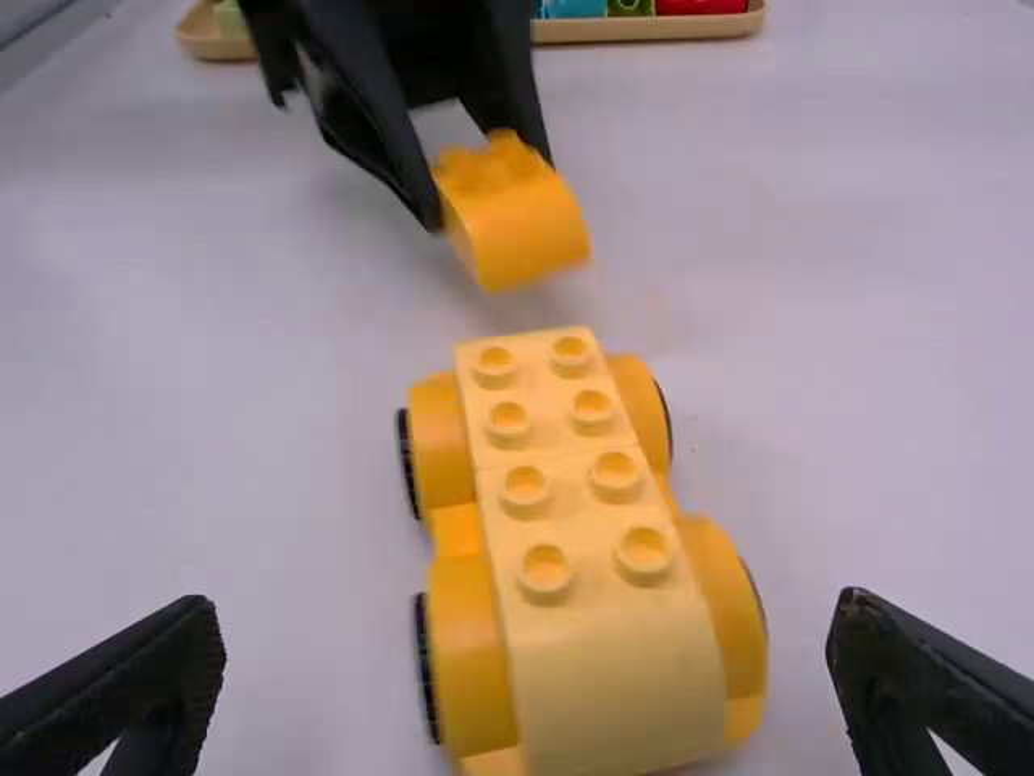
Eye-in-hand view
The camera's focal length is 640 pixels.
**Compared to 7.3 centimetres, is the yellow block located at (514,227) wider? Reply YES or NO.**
NO

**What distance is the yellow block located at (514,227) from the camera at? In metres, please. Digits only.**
0.17

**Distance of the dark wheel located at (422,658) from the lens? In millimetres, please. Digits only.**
108

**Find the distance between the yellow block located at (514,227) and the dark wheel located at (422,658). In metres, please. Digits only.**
0.11

